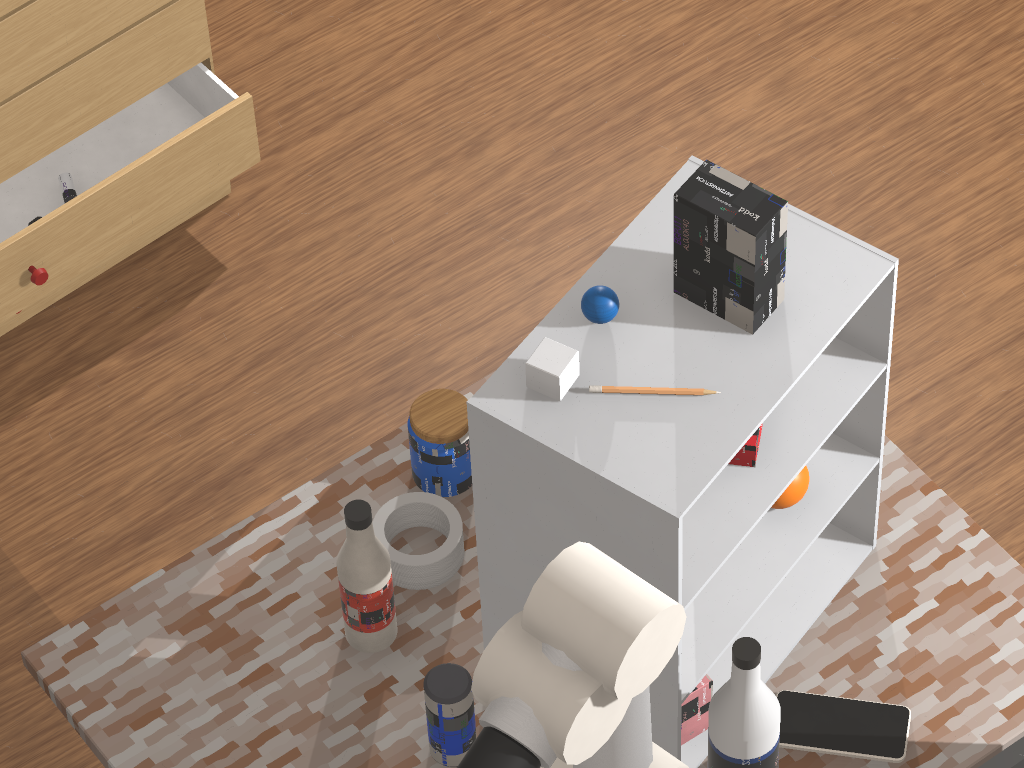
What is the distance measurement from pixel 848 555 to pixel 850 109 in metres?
1.76

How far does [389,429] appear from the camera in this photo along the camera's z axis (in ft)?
17.56

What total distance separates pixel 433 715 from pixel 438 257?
5.858 ft

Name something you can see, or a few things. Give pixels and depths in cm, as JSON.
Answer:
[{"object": "can", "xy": [449, 713], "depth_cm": 385.3}]

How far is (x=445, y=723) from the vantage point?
3.87 meters

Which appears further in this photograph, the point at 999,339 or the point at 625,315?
the point at 999,339

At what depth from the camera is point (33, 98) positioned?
519.4 centimetres

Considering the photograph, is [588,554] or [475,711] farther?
[475,711]

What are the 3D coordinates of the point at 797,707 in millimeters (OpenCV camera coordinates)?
(318, 361, 3966)

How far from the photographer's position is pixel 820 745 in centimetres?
393.3

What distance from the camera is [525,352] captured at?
11.982 feet

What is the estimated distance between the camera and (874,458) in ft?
13.03

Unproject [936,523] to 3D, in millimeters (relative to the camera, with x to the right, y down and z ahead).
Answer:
(493, 162, 4128)

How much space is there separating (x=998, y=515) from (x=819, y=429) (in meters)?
1.49

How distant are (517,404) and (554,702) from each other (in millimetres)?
333

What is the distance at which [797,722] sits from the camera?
12.970 ft

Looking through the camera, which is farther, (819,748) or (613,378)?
(819,748)

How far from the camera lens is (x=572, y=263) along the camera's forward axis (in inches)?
218.36
